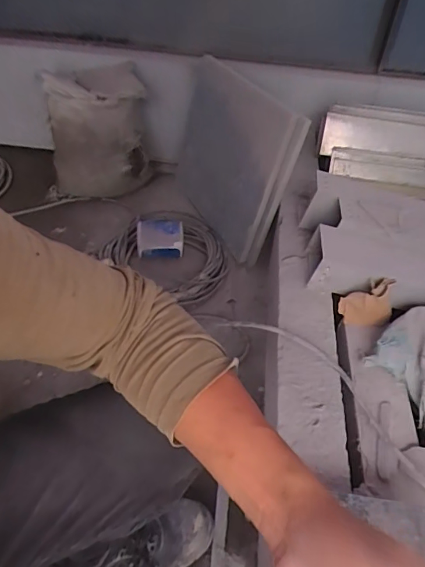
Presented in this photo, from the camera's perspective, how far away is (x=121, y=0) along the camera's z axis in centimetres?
118.2

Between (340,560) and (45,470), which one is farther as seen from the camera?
(45,470)

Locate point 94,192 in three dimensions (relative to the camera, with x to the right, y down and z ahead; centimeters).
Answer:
(-36.2, -27.8, 137.1)

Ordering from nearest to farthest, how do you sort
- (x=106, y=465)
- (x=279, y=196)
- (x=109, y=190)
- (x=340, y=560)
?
(x=340, y=560) < (x=106, y=465) < (x=279, y=196) < (x=109, y=190)

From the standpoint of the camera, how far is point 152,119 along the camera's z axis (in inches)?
52.75

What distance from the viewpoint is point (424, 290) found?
0.896 metres

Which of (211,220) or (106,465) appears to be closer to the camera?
(106,465)

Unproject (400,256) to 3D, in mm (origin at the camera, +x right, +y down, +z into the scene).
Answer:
(380, -55, 903)

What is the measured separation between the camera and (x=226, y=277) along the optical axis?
3.873ft

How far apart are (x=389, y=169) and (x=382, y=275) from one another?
530 millimetres

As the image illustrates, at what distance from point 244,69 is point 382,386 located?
35.32 inches

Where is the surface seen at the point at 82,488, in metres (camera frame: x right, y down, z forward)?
(-0.114, 0.179, 0.391)

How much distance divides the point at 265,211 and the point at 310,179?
188 mm

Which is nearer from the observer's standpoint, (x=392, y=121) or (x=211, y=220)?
(x=392, y=121)

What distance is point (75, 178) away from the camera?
135.3 centimetres

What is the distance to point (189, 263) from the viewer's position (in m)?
1.284

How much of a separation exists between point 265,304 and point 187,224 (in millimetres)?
347

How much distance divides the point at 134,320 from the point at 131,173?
1.071 metres

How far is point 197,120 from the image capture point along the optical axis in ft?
4.280

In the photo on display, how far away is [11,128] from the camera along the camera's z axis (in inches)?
56.14

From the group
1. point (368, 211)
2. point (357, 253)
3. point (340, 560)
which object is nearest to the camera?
point (340, 560)

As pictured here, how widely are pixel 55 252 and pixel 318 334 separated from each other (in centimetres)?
61.9

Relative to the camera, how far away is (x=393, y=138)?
1220 mm
